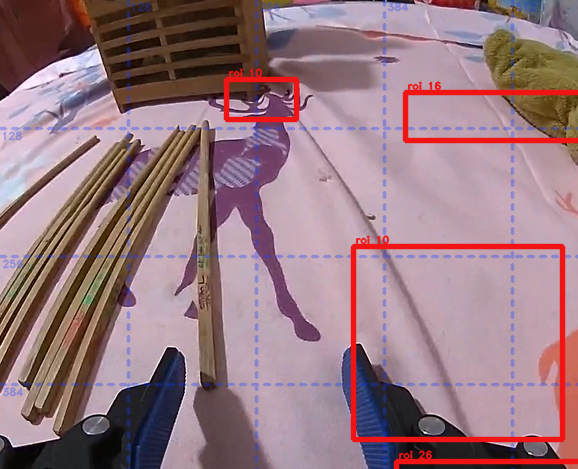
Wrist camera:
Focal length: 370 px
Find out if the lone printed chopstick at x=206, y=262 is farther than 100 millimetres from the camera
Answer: yes
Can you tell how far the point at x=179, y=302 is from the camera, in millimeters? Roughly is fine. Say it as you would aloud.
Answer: one hundred fifty-four millimetres
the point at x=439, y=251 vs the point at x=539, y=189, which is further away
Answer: the point at x=539, y=189
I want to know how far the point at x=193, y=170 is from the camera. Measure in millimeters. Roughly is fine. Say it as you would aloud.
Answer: two hundred twenty-two millimetres
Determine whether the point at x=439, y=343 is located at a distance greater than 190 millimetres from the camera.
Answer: no
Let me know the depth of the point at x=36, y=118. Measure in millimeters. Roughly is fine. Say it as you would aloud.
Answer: three hundred forty-seven millimetres
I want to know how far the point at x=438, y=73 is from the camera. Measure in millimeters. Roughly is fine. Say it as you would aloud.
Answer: three hundred six millimetres
